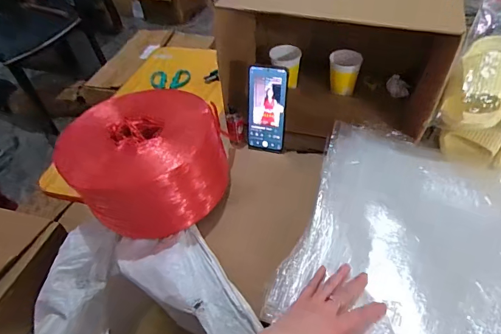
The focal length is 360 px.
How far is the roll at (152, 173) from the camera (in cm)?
62.4
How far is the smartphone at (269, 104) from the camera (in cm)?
67.4
